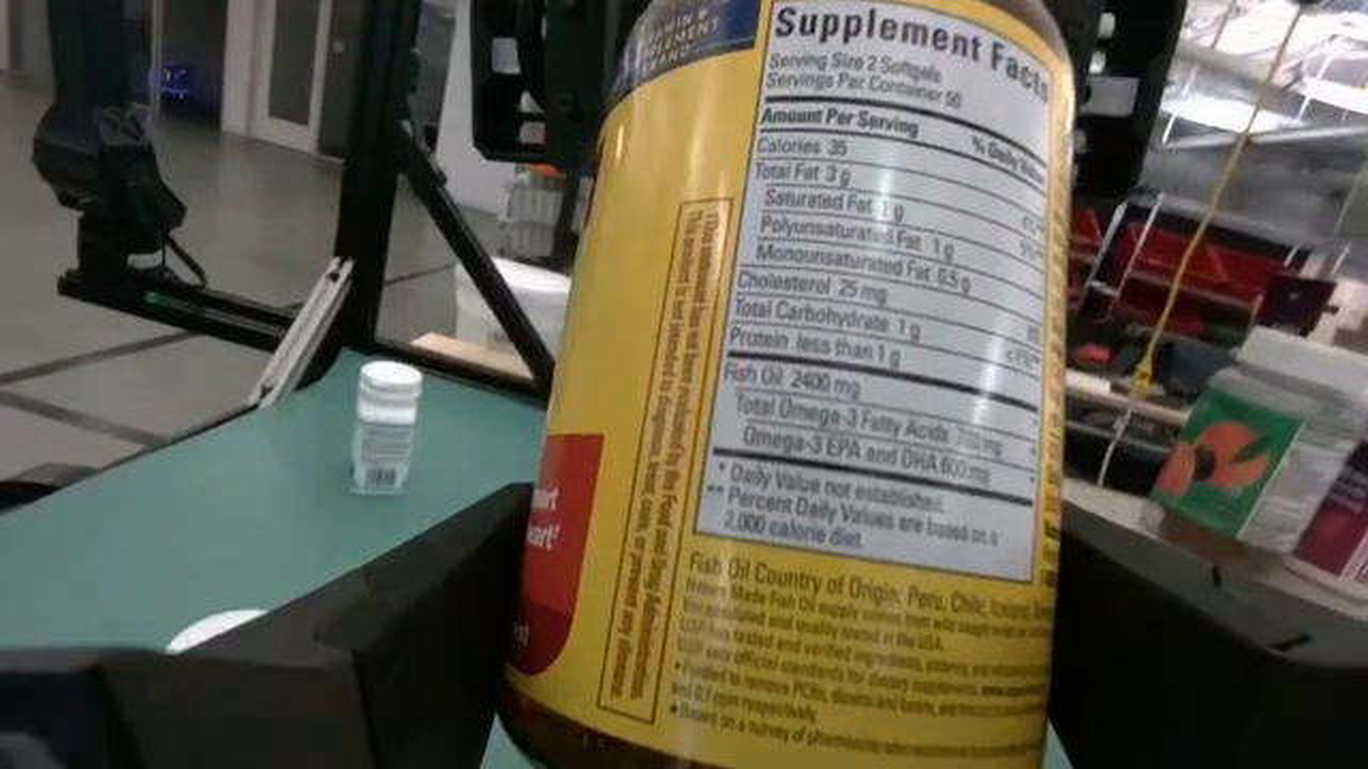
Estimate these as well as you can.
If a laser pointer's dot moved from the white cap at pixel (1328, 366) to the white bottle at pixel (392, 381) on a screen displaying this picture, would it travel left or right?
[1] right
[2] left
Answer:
2
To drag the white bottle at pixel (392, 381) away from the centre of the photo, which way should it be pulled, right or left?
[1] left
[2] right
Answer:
1
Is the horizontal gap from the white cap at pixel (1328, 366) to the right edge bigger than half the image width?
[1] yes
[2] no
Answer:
2
